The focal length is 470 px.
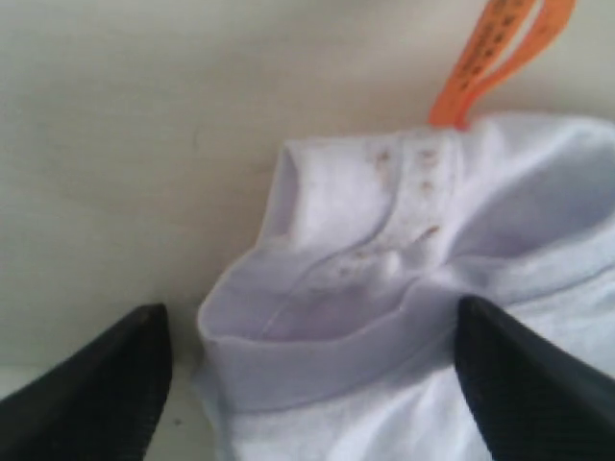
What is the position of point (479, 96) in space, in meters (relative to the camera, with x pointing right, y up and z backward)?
(0.043, 0.028, -0.119)

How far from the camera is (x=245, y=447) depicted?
0.111 meters

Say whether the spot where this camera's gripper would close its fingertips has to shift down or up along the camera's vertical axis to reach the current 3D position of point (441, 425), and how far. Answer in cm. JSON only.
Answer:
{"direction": "down", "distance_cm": 2.4}

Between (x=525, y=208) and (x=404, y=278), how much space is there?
36 mm

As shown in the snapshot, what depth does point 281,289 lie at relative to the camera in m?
0.112

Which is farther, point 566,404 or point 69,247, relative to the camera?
point 69,247

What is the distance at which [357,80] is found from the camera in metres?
0.116

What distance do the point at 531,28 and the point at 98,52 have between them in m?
0.105

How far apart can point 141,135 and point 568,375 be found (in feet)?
0.326

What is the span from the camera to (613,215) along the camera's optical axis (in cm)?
11.6

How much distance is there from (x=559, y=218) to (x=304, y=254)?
6.5 cm

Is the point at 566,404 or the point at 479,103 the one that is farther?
the point at 479,103

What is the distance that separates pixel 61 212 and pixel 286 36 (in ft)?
0.222

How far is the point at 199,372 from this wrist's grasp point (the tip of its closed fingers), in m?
0.030

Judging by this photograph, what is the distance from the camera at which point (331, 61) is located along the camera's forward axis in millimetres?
115

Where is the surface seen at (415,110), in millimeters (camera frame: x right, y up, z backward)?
(28, 25, -119)

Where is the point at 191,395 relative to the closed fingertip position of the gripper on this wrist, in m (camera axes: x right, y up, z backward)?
(-0.031, -0.016, -0.003)

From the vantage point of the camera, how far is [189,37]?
110 mm

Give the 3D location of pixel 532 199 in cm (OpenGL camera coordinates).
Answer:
(5.6, 0.2, -11.8)

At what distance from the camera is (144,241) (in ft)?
0.379

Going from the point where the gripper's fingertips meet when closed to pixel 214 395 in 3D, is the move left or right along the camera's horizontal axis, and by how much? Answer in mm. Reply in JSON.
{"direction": "left", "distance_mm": 24}

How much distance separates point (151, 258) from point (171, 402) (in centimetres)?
3.8

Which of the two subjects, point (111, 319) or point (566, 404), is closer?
point (566, 404)

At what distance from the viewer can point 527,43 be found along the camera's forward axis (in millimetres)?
120

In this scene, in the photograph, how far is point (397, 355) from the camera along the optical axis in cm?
11.6
